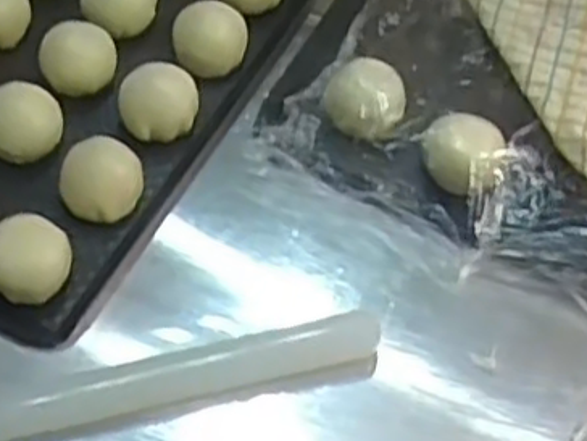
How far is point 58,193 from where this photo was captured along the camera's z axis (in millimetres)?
626

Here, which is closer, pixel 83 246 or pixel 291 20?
pixel 83 246

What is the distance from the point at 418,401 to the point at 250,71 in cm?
27.7

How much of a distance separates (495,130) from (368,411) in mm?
195

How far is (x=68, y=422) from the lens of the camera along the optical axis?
54.2 centimetres

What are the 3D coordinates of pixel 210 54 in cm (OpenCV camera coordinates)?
(-5.8, -11.6, 69.7)

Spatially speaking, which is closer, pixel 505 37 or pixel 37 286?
pixel 37 286

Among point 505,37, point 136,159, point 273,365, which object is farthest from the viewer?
point 505,37

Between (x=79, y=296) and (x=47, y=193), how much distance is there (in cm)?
7.6

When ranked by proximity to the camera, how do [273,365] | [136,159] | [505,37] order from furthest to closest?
1. [505,37]
2. [136,159]
3. [273,365]

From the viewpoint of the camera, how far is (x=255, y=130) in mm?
662

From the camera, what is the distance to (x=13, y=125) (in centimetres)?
62.7

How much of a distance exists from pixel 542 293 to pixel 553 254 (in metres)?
0.024

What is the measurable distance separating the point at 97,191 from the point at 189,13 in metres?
0.154

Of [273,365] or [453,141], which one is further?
[453,141]

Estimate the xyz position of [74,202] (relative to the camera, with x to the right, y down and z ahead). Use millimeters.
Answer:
(-135, -11, 614)

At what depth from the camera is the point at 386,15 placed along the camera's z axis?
28.61 inches

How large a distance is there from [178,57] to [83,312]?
202mm

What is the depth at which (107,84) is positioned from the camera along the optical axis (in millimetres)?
681

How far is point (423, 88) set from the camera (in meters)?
0.663

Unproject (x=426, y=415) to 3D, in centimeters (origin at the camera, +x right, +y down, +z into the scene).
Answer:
(7.3, 10.8, 56.5)

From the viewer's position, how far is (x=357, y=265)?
634 mm

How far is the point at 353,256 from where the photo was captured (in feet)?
2.085
